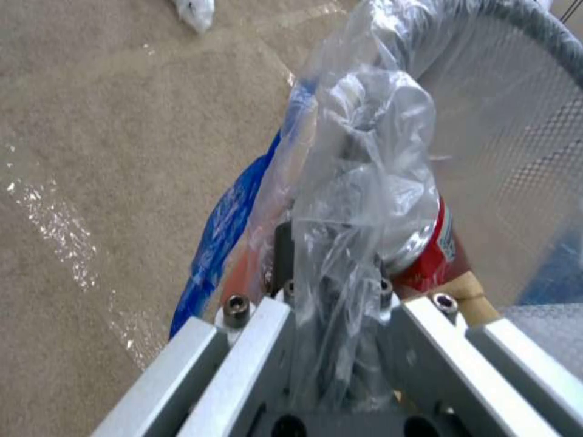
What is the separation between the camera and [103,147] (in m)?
0.416

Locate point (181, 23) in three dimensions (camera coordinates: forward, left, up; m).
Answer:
(0.636, 0.239, 0.314)

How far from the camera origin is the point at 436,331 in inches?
2.99

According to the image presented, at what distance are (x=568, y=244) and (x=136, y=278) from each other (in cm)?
40.1

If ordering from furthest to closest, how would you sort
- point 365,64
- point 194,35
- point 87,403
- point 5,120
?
point 194,35 > point 5,120 > point 87,403 > point 365,64

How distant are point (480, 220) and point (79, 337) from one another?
1.231 ft

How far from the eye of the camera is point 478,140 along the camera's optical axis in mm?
171

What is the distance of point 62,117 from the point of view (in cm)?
40.8

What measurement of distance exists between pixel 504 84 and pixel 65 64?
0.563 m

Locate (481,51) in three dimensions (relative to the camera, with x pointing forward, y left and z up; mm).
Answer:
(134, -87, 57)

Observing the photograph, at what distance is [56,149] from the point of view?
1.260 ft

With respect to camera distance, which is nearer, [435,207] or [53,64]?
[435,207]

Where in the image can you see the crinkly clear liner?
(364, 152)

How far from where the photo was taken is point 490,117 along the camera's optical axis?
0.161 meters

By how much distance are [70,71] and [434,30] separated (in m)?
0.529

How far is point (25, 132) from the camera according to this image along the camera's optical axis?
0.376 metres

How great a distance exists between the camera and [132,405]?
0.205 feet

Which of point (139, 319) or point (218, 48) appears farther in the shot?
point (218, 48)
